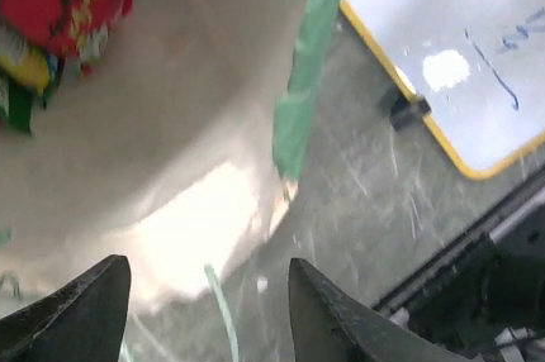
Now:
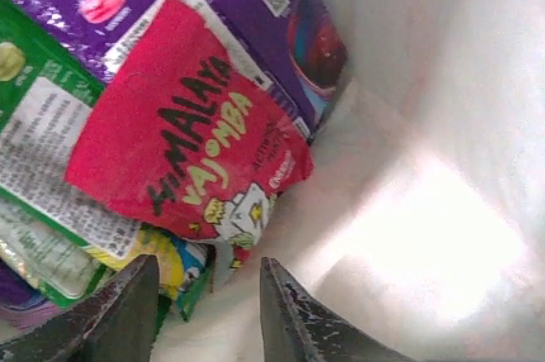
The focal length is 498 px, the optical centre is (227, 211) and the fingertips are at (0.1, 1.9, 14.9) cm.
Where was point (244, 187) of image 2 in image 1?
[98, 25]
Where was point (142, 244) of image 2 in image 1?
[28, 56]
